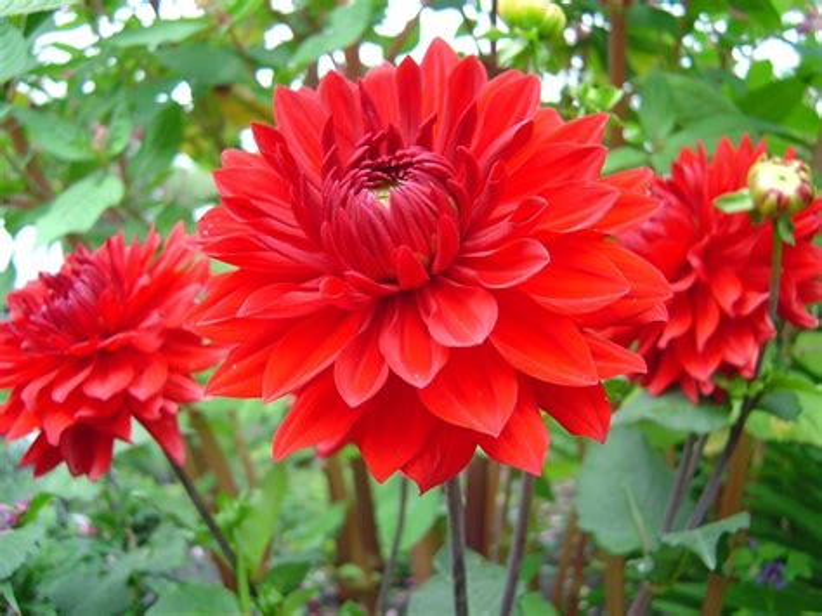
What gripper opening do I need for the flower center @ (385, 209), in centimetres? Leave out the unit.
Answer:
4.2
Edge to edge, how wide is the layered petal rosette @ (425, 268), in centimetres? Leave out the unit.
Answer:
13.9
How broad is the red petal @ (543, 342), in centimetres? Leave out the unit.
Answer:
2.0
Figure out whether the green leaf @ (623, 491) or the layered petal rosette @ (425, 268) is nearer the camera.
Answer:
layered petal rosette
